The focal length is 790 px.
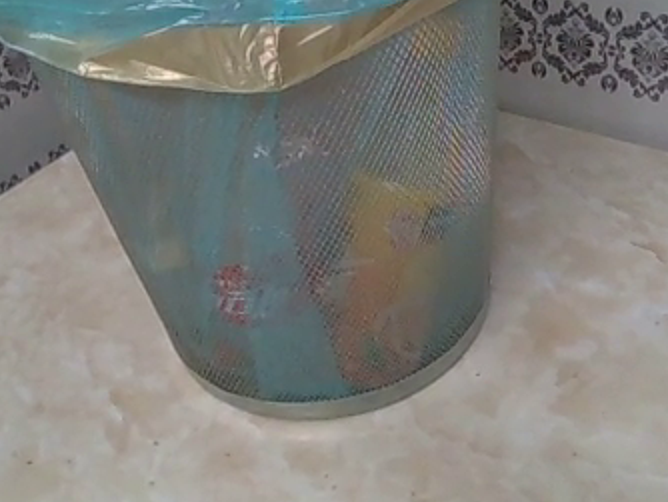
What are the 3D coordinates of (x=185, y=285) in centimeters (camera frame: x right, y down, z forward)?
(-7.5, 1.7, 39.9)

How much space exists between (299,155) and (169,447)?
8.71 inches

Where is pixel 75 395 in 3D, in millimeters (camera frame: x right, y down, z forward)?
(-163, 91, 501)

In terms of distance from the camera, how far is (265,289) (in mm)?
381

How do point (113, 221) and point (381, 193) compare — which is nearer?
point (381, 193)

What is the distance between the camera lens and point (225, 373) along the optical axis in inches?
17.78

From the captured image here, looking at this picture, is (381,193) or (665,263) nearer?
(381,193)

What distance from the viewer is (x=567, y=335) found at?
47.6 cm

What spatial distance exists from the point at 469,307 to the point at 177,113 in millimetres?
211

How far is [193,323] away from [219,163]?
0.432 ft

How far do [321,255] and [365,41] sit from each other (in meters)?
0.110

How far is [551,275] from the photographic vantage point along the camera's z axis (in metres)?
0.517

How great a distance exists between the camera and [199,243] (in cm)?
36.7

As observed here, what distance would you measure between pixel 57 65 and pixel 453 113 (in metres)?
0.162

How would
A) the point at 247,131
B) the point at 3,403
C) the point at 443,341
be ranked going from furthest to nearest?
the point at 3,403 → the point at 443,341 → the point at 247,131

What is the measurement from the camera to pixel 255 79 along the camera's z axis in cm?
28.4

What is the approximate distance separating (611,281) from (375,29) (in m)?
0.292

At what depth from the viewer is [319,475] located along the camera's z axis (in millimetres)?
428

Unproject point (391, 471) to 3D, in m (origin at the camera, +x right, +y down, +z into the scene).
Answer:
(0.031, 0.118, 0.423)

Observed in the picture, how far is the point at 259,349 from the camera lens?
16.47 inches

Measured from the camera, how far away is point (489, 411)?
0.443 metres

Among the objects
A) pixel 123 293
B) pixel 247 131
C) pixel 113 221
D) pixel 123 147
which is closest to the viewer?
pixel 247 131

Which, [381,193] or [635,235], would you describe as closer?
[381,193]
